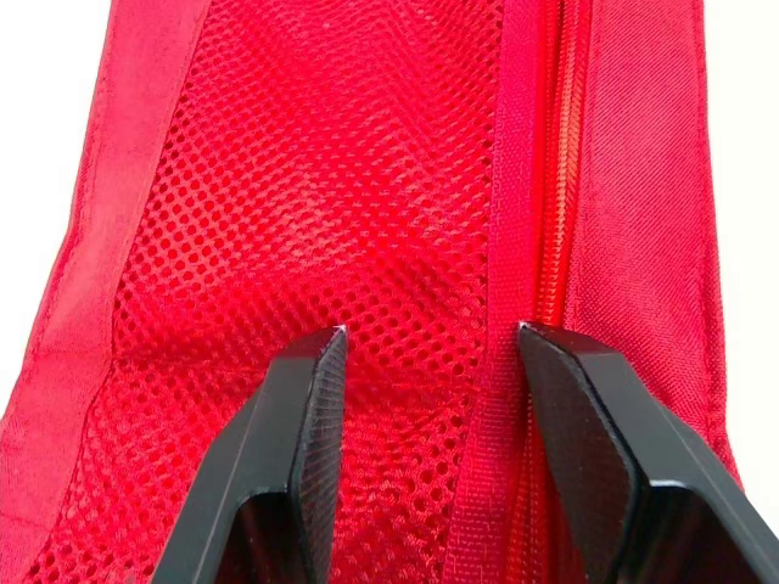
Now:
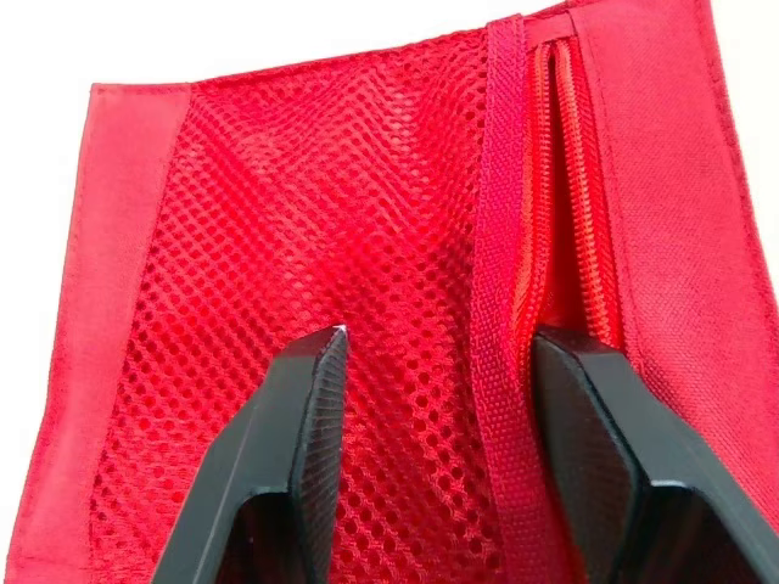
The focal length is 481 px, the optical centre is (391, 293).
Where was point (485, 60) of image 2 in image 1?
out of view
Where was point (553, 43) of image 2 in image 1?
out of view
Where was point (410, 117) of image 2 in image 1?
out of view
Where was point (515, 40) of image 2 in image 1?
out of view
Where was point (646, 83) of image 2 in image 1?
out of view
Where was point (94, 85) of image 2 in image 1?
out of view
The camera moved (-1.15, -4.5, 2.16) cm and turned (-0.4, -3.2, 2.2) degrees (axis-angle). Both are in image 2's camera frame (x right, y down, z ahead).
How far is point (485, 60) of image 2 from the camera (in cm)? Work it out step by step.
Same point in image 1: out of view, so can't triangulate
Depth by eye ~ 11.0 cm
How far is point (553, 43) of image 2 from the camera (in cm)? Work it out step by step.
Same point in image 1: out of view, so can't triangulate
Depth by eye ~ 10.6 cm
